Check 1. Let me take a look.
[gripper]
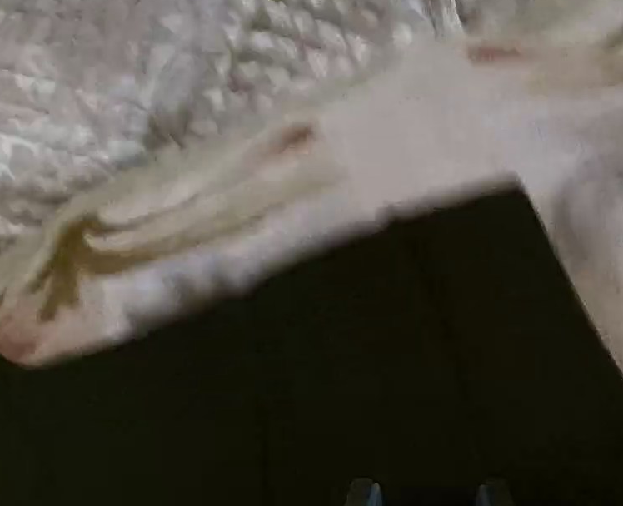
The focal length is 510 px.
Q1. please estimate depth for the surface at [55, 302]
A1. Roughly 13.9 inches

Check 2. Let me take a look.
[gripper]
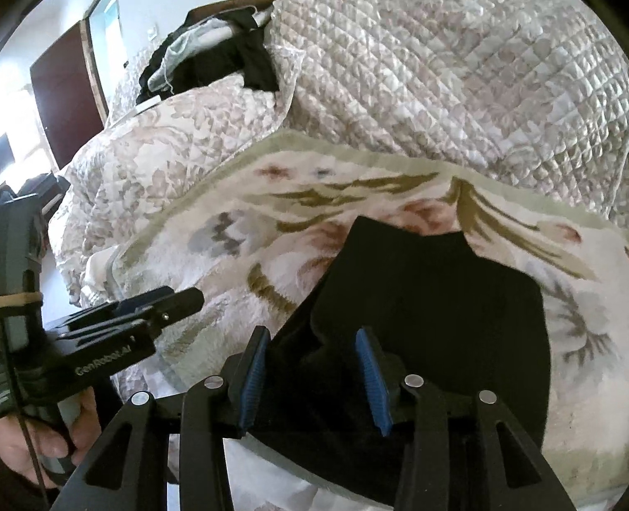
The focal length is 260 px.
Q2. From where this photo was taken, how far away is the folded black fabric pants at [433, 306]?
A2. Roughly 6.6 inches

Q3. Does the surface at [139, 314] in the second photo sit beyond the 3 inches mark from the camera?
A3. Yes

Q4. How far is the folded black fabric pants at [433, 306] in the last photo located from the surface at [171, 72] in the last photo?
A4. Roughly 26.9 inches

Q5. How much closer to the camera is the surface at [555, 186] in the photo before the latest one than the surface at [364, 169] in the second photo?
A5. 7.6 inches

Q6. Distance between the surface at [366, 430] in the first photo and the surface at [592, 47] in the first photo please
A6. Roughly 14.1 inches

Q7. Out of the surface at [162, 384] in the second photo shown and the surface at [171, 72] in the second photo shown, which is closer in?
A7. The surface at [162, 384] in the second photo shown

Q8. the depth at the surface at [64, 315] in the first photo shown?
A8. Roughly 13.1 inches

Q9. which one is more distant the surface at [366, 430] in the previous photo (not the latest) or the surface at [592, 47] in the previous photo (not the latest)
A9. The surface at [592, 47] in the previous photo (not the latest)

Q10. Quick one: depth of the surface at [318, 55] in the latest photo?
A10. Roughly 17.0 inches

